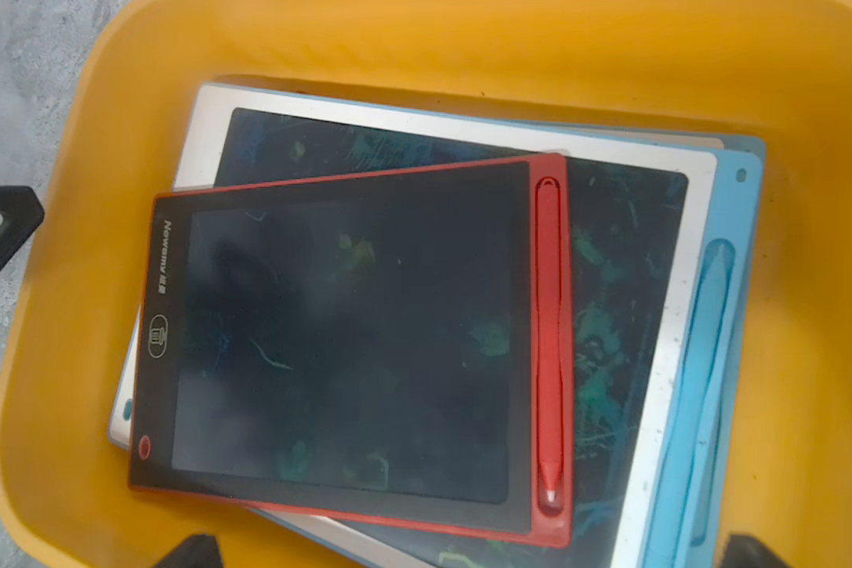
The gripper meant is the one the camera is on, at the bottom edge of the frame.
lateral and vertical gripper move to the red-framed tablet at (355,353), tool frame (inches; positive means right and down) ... -2, 2
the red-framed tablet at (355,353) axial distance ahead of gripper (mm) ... 127
